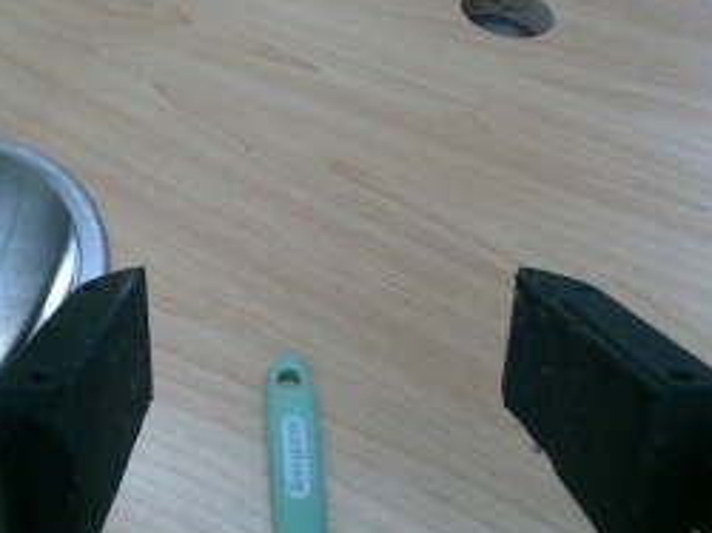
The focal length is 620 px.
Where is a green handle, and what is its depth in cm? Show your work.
Pixel: (294, 431)
Edge pixels: (270, 487), (321, 483)
Size in the image = sqrt((321 - 270)**2 + (487 - 483)**2) = 51 px
Real size ~ 1.4 cm
Depth = focal length * real size / size in the image = 620 * 1.4 / 51 = 17.0 cm
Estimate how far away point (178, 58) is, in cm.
29.3
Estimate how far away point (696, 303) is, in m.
0.224
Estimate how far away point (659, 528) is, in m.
0.073
